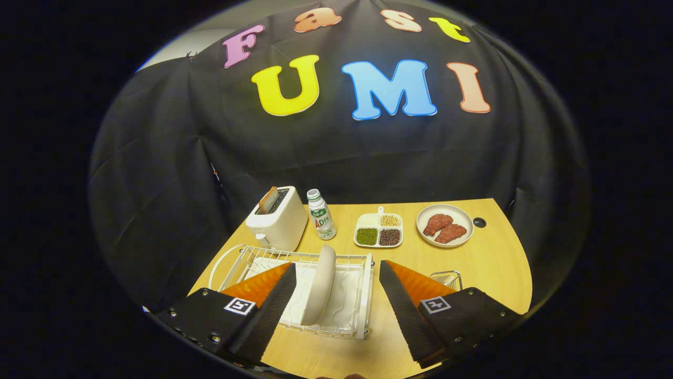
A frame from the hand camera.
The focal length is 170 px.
viewer distance to the white toaster at 277,220 - 0.441 metres.
distant one of pixel 422,180, the small bottle at 321,215 - Pixel 422,180.
depth reading for pixel 195,203 - 0.661 metres.
distance pixel 410,153 to the white toaster at 277,220 - 0.563 metres.
pixel 442,87 distance from viewpoint - 0.439 metres.
point-to-point distance pixel 422,189–the small bottle at 321,215 - 0.495 metres.
deeper of pixel 231,296 and pixel 467,196 - Pixel 467,196.
point-to-point distance pixel 195,203–pixel 467,196 - 1.402 metres.
